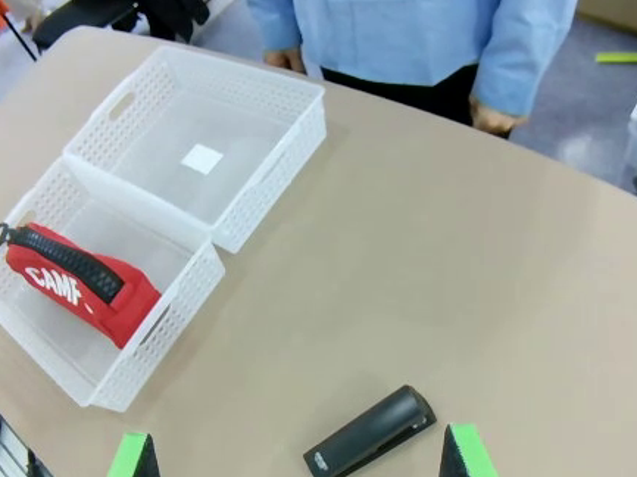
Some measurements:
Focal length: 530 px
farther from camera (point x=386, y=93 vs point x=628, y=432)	point x=386, y=93
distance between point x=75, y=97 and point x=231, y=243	489 millimetres
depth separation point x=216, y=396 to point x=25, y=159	277 millimetres
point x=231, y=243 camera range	574 millimetres
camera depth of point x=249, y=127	692 millimetres
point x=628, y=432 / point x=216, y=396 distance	401 millimetres
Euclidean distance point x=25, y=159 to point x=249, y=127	403 millimetres
